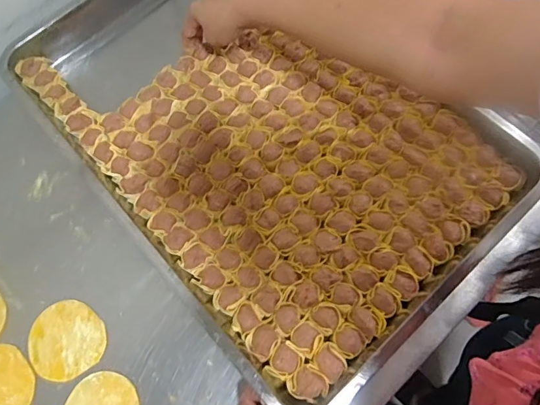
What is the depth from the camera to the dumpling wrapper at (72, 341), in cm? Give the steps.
Edges: (67, 299), (67, 382)
Real size across the view ≈ 9.2 cm
Size in pixels = 382 − 299 = 83 px
Focal length ≈ 440 px
Depth = focal length × real size ÷ size in pixels = 440 × 9.2 ÷ 83 = 48.8 cm
